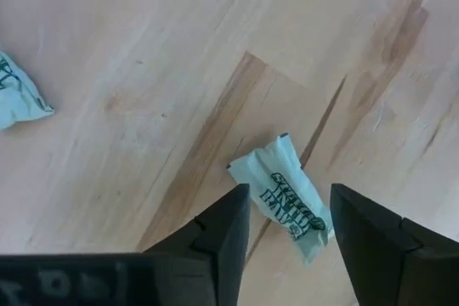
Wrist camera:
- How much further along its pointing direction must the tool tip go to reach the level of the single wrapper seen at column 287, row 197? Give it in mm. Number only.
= 7
